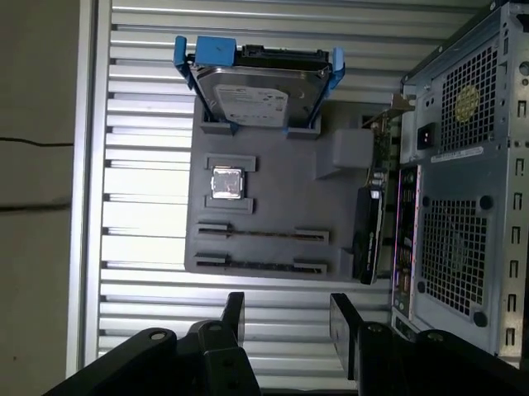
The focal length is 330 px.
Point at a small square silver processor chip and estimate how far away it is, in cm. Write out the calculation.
Position in the image: (226, 179)
Opposite edges: (226, 167), (226, 199)
Apparent size = 199 - 167 = 32 px
Physical size ≈ 3.4 cm
Depth = focal length · physical size / apparent size = 330 · 3.4 / 32 = 35.1 cm
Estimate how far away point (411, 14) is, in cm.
38.0
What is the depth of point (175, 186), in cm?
37.7
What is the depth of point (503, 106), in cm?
21.5
